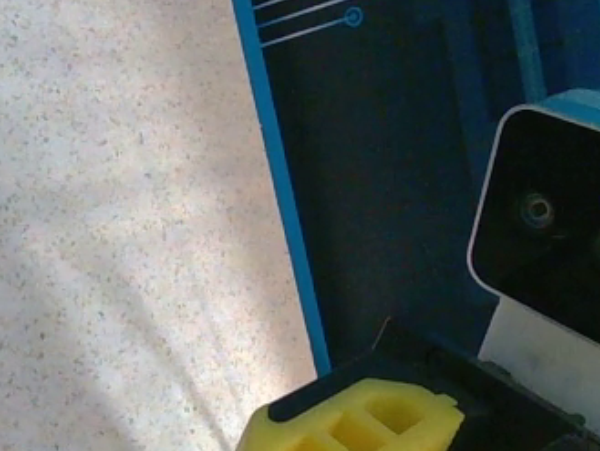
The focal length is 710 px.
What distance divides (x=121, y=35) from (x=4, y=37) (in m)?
0.115

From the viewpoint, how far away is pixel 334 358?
74.6 cm

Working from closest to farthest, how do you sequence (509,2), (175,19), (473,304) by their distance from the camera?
(175,19), (509,2), (473,304)

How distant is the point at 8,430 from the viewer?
1.063ft

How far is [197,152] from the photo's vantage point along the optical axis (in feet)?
1.796

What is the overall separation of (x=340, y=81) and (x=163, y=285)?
1.060ft

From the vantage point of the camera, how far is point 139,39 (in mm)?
500

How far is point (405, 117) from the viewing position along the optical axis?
0.688m

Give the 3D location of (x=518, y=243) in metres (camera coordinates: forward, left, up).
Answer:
(0.156, -0.047, -0.004)

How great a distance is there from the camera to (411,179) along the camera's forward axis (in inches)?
27.30

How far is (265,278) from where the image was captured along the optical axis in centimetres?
61.6

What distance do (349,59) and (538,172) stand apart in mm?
571

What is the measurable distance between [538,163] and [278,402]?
0.234 feet

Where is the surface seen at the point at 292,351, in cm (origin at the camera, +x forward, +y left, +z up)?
(64.2, 0.7, -11.5)

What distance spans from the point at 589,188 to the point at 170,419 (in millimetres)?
361

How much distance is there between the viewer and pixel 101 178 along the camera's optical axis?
42.9 cm

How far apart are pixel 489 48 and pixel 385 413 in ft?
1.860

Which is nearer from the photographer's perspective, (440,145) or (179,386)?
(179,386)

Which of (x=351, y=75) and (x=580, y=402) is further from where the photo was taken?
(x=351, y=75)

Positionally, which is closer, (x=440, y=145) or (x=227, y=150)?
(x=227, y=150)

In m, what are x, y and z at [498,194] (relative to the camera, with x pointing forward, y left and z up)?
(0.157, -0.043, 0.006)

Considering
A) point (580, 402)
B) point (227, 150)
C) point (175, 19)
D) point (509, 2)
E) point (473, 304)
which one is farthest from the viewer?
point (473, 304)

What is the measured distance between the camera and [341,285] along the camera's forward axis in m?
0.732
